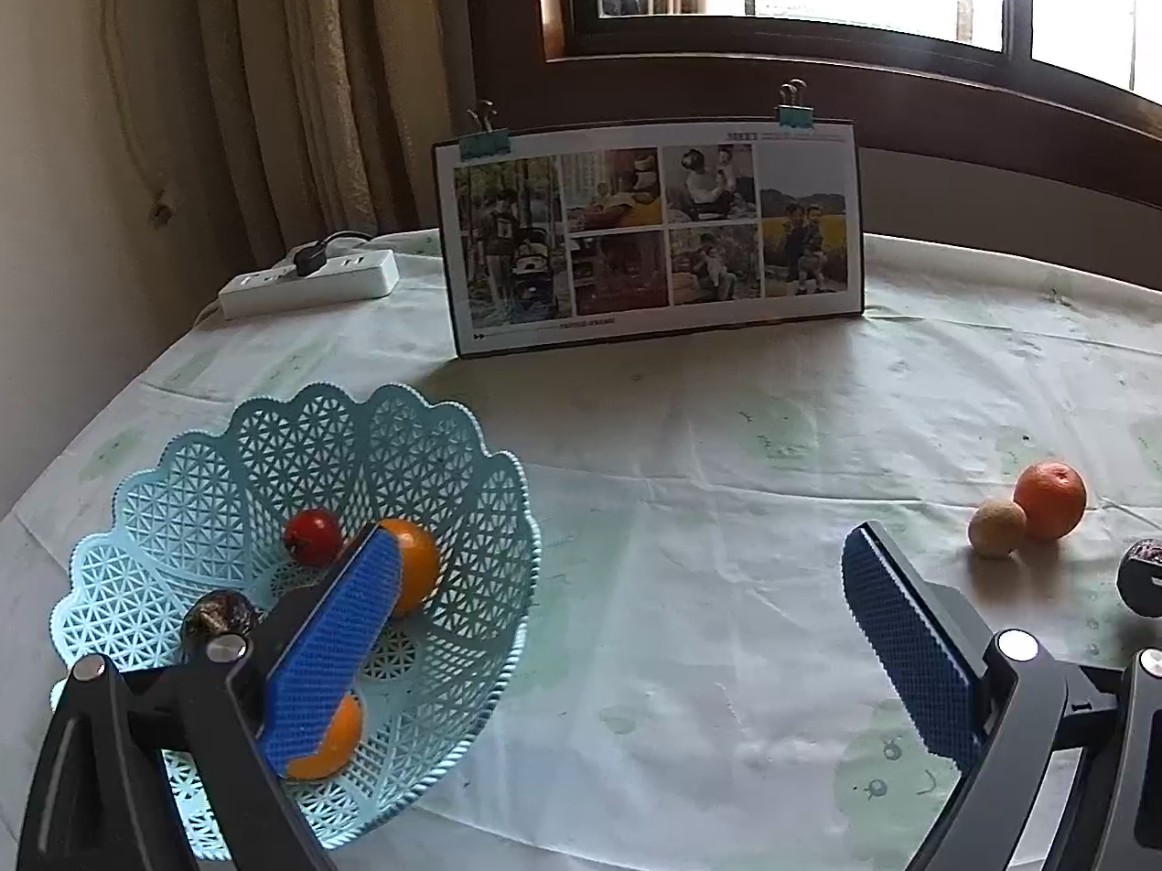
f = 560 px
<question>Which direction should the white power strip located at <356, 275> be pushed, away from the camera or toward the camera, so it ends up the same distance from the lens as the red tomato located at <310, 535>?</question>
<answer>toward the camera</answer>
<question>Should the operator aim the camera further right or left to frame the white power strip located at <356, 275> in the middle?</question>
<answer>left</answer>
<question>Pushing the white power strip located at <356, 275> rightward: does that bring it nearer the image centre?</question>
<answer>yes</answer>
